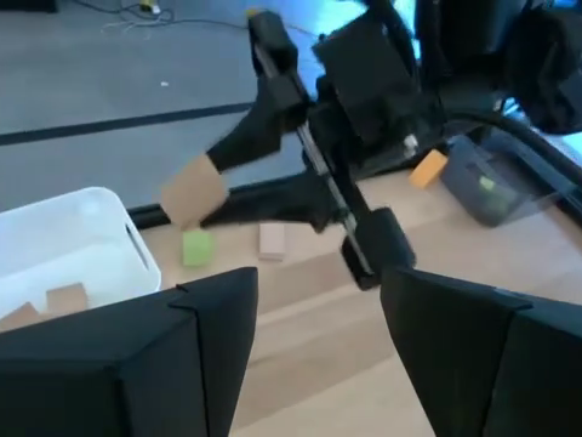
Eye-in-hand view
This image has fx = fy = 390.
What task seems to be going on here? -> Robot picking up and sorting small blocks
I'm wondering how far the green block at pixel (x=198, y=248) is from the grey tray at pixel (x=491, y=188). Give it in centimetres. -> approximately 40.9 cm
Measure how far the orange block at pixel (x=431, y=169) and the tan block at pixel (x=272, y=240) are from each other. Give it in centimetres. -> approximately 29.2 cm
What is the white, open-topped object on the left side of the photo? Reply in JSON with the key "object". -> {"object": "bin"}
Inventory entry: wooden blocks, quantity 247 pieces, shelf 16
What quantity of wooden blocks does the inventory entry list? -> The entry lists 247 pieces of wooden blocks.
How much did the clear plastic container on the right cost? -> I can't tell its price from the photo.
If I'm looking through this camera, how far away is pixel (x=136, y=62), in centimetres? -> approximately 203.5 cm
